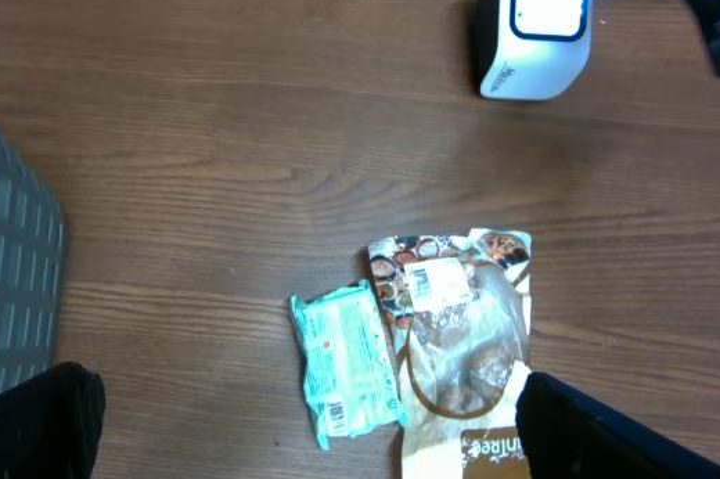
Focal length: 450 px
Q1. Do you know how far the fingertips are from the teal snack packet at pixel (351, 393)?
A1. 284 millimeters

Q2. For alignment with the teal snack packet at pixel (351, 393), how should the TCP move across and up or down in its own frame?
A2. 37 millimeters to the right and 203 millimeters down

